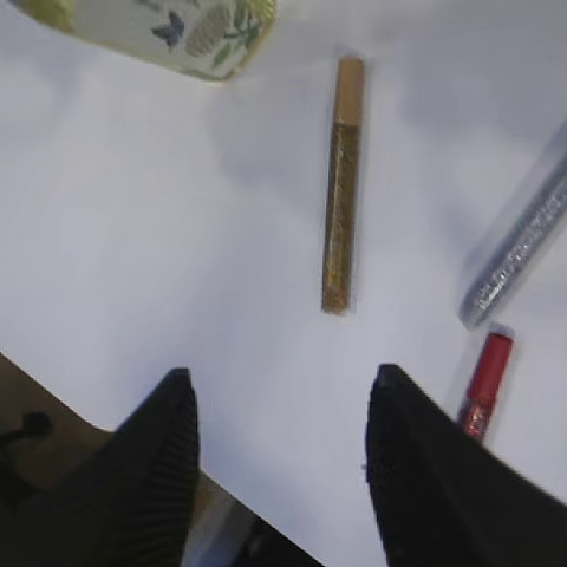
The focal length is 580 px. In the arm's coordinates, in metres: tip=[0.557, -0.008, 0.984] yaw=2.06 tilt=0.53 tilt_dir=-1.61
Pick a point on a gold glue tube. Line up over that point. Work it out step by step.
Gold glue tube: pixel (350, 82)
Where the gripper would land: (441, 253)
Gap right in the image ≈ -0.047 m
Gap up in the image ≈ 0.085 m
Image right, in the arm's axes = (cos(yaw), sin(yaw)) = (cos(2.06), sin(2.06)) = (-0.470, 0.883)
Image up, in the arm's axes = (-sin(yaw), cos(yaw)) = (-0.883, -0.470)
Move = gap right × image right + gap up × image up = -0.047 × (-0.470, 0.883) + 0.085 × (-0.883, -0.470) = (-0.053, -0.081) m
Goal = tip + move = (0.557, -0.008) + (-0.053, -0.081) = (0.504, -0.089) m
Distance to move = √((-0.053)² + (-0.081)²) = 0.097 m
Lined up already (within 0.02 m)? 0.097 ≥ 0.02, so no
